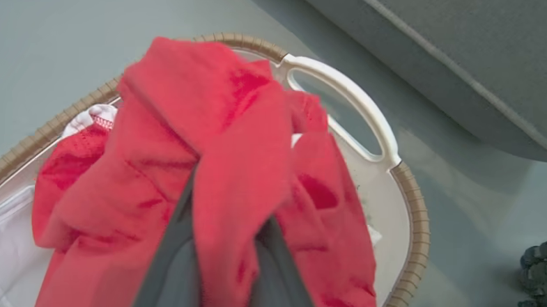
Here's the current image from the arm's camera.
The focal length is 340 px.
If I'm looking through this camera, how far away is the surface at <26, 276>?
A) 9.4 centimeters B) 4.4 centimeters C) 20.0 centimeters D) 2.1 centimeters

C)

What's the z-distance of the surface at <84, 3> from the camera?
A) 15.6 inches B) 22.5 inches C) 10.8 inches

A)

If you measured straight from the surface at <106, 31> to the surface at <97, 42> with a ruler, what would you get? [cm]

1.9 centimeters

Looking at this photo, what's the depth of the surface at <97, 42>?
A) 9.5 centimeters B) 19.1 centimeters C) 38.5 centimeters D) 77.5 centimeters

C)

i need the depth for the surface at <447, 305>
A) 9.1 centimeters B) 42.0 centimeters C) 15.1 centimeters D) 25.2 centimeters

B)

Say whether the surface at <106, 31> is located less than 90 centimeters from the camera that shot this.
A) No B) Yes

B)

